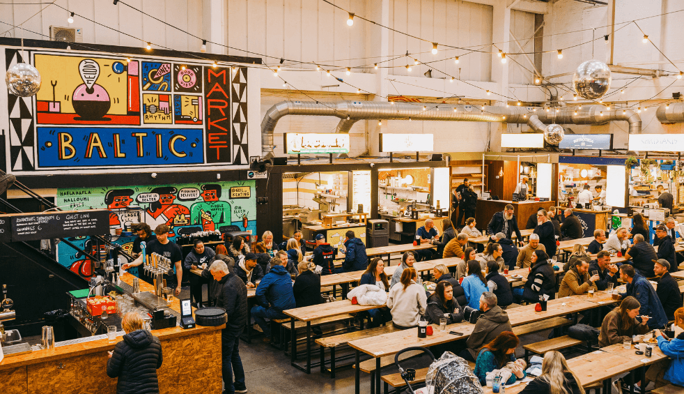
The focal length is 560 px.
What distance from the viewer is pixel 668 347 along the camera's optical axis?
220 inches

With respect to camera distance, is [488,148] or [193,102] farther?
[488,148]

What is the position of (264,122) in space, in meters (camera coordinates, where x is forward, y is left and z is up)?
(15.05, 2.10, 2.02)

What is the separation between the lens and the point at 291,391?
6352mm

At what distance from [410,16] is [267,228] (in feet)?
31.1

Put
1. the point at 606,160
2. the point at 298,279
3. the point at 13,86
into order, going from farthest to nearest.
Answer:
the point at 606,160, the point at 298,279, the point at 13,86

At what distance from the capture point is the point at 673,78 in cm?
1719

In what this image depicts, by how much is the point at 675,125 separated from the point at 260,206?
13315mm

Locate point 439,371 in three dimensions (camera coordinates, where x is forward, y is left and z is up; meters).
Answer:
(3.95, -0.69, -1.24)

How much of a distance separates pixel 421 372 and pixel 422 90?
13.7 m

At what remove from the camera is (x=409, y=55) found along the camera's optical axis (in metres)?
18.2

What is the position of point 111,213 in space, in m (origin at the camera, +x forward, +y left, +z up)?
(10.88, 4.50, -0.33)

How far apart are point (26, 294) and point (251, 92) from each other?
619 centimetres

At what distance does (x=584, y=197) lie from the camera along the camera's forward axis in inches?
651

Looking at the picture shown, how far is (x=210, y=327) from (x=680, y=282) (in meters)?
8.55

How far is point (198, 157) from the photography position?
38.8 ft

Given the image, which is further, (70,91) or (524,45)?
(524,45)

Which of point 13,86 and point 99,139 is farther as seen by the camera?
point 99,139

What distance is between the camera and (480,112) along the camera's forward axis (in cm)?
1808

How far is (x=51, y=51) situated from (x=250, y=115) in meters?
4.09

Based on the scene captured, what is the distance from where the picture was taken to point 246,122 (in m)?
12.4

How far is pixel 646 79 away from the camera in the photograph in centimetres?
1798

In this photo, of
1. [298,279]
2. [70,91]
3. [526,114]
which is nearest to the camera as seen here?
[298,279]
